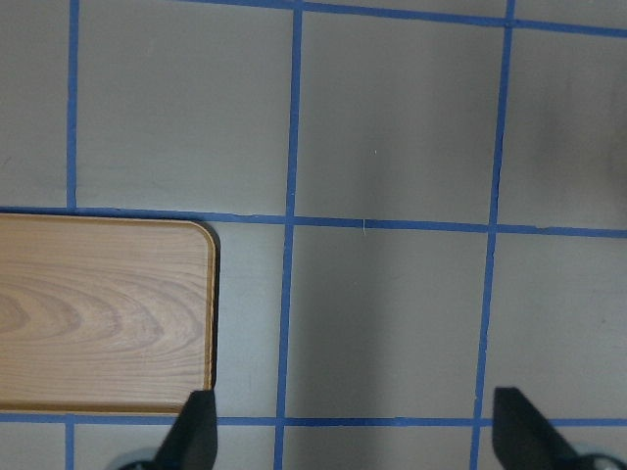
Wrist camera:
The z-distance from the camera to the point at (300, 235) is 0.528 m.
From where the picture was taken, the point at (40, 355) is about 0.515 m away.
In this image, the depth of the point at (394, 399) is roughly 0.550 m.
